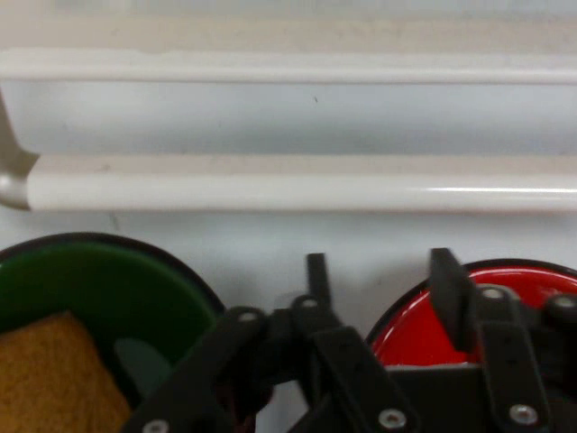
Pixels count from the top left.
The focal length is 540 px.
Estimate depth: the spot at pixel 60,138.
It's about 0.296 meters away.
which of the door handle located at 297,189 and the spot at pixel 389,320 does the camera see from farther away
The spot at pixel 389,320 is deeper.
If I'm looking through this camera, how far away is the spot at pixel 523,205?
Maybe 0.185 meters.
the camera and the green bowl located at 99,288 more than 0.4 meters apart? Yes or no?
no
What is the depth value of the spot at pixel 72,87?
I'd say 0.298 meters.
